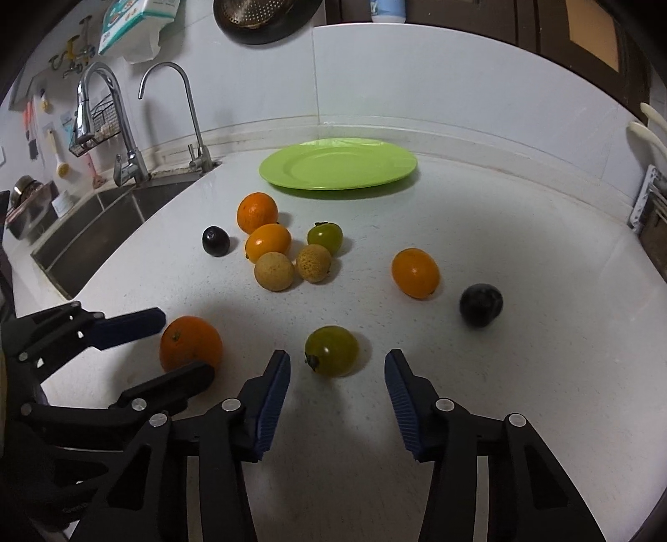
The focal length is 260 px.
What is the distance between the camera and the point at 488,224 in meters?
0.24

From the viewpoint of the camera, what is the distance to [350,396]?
0.13m

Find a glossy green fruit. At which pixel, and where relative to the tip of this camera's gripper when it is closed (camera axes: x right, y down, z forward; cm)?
[332, 350], offset (-0.3, -0.5, -0.5)

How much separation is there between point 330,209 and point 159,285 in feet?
0.62

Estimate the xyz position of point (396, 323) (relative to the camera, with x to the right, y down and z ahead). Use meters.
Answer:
(0.038, 0.024, 0.160)

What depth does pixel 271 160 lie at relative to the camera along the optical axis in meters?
0.34

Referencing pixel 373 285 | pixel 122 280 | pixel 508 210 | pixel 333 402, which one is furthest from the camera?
pixel 508 210

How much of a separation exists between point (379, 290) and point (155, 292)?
196 mm

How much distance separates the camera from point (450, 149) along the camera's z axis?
14.46 inches

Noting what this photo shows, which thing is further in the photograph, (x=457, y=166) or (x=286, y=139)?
(x=286, y=139)

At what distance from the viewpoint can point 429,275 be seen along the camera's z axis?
0.16 m

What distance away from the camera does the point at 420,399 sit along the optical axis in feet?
0.26

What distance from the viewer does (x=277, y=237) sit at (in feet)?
0.62

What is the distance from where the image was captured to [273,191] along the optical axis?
1.000ft

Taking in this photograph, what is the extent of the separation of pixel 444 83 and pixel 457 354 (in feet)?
1.37

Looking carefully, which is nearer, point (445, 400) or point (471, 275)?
point (445, 400)

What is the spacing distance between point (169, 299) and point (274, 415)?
0.16 m

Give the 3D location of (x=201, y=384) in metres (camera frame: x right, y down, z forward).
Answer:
(-0.071, 0.050, 0.113)
